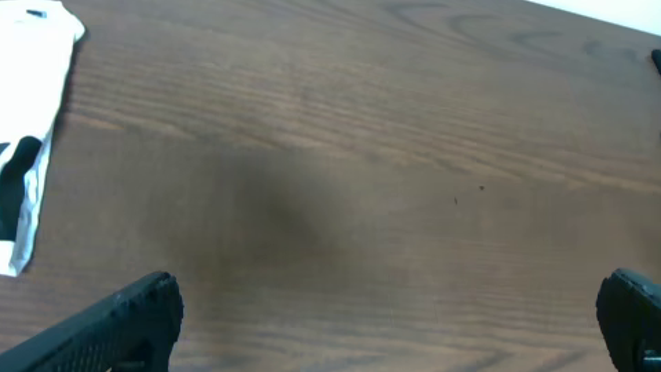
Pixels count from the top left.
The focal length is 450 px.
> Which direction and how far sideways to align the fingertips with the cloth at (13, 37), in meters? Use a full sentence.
To be in line with the cloth at (13, 37), the fingertips should slide 0.314 metres left.
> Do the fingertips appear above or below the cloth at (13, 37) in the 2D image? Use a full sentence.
The fingertips appear below the cloth at (13, 37) in the 2D image.
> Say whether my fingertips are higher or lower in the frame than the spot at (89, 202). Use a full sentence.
The fingertips are lower in the frame.
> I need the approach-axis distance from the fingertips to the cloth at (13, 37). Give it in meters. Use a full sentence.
Along where the gripper points, the separation between its tips and the cloth at (13, 37) is 0.293 metres.
